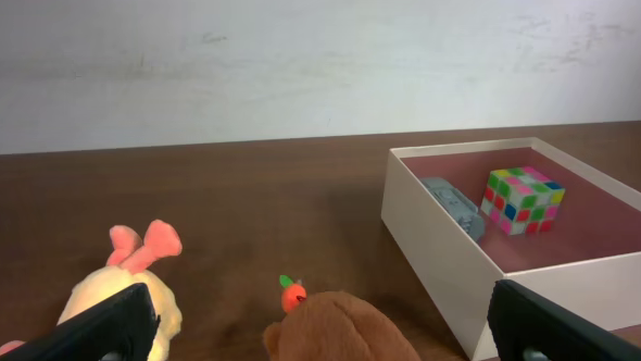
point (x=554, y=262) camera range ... 36 centimetres
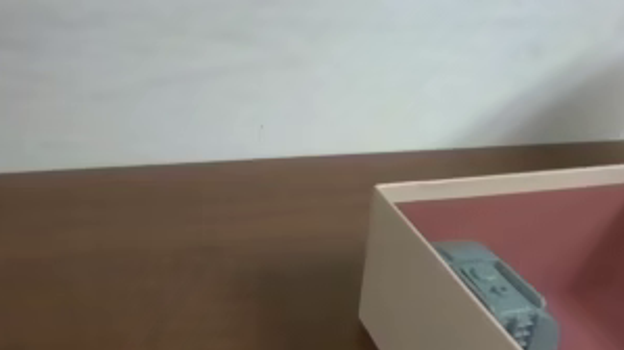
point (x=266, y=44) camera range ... 61 centimetres
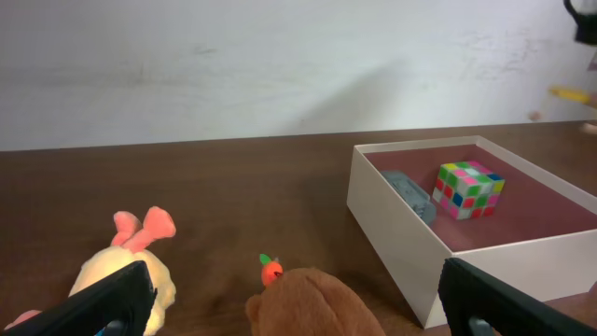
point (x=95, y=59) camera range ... 51 centimetres
